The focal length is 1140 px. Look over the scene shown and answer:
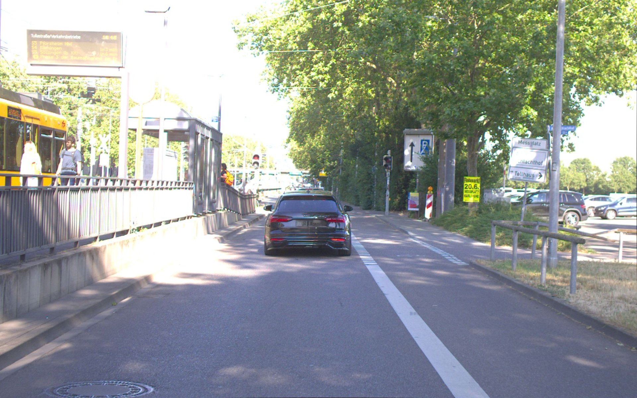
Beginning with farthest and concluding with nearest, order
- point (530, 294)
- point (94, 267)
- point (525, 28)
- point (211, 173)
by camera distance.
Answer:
1. point (525, 28)
2. point (211, 173)
3. point (530, 294)
4. point (94, 267)

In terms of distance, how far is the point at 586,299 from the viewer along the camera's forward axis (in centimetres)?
1443

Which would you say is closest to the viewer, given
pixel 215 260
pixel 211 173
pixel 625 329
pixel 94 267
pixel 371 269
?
pixel 625 329

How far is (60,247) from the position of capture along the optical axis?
13711 mm

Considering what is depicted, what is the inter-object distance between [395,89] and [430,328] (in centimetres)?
5003

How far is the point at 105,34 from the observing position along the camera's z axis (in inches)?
760

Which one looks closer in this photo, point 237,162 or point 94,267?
point 94,267

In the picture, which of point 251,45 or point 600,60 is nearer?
point 600,60

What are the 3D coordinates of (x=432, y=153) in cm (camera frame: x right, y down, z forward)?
(556, -199, 5467)

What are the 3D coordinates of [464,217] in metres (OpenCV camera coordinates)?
(5.52, 0.83, 42.39)

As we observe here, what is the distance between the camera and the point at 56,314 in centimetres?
1189

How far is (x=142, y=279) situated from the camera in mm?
16475

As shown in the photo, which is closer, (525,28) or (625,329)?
(625,329)

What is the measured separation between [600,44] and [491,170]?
43.9 feet

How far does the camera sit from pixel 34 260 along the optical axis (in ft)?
40.6

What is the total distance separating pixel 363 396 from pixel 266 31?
50.6m

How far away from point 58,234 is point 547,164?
22128 mm

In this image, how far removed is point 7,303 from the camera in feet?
35.8

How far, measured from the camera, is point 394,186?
69.5 metres

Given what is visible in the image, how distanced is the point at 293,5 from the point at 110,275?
41.0 m

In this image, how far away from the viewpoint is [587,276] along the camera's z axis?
17822 millimetres

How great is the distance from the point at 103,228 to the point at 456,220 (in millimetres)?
28018

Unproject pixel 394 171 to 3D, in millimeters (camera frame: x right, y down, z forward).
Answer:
(4783, -1405, 69514)
